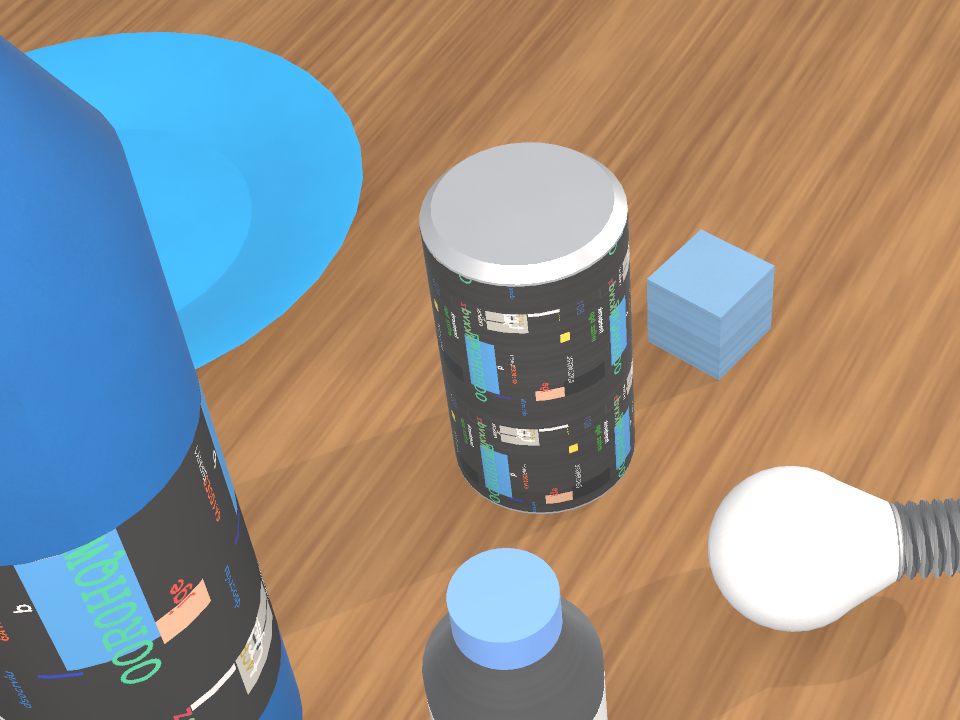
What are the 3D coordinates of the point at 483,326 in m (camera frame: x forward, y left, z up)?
(0.505, -0.001, 0.010)

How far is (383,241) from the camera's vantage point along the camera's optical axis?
2.234ft

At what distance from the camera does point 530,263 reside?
1.598 ft

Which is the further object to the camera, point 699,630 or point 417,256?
point 417,256

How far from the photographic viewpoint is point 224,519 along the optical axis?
0.434m

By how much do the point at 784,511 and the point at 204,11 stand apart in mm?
446

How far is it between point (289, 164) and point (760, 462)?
253mm

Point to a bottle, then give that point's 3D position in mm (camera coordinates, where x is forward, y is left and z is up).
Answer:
[512,646], at (416, -8, -74)

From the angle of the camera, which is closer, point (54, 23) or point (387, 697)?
point (387, 697)

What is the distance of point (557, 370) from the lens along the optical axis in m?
0.516

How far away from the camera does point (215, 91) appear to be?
0.742 m

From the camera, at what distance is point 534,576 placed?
42.7 cm

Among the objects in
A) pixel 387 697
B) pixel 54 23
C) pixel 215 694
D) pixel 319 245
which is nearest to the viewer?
pixel 215 694

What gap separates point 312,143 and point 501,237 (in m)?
0.231

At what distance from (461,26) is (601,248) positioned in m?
0.319

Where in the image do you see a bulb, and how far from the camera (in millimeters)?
(821, 546), 497 millimeters

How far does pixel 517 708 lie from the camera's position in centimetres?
42.8

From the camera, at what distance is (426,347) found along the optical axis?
636mm

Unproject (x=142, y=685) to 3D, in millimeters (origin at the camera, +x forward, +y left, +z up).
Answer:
(432, 90, -87)
